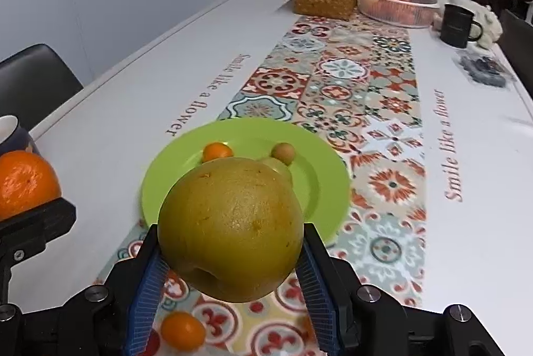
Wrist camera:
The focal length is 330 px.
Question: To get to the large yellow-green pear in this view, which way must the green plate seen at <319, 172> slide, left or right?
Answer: left

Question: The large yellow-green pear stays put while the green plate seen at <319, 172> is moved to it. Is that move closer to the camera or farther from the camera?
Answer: closer

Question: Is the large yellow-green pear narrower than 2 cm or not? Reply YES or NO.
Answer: NO

